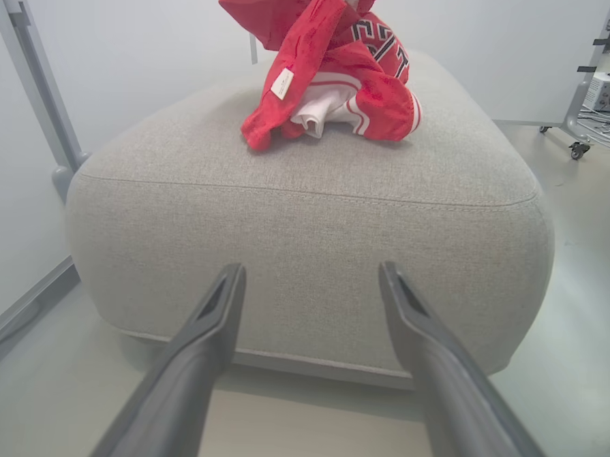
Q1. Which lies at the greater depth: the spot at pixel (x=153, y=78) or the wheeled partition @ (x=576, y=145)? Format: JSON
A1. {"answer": "wheeled partition @ (x=576, y=145)"}

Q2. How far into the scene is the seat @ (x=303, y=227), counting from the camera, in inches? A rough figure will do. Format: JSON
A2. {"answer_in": 12}

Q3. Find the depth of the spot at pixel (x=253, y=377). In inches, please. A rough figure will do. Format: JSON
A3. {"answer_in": 20}

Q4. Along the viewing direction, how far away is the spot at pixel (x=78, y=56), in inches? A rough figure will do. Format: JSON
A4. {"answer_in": 26}

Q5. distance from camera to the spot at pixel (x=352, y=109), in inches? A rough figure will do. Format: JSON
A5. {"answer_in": 14}

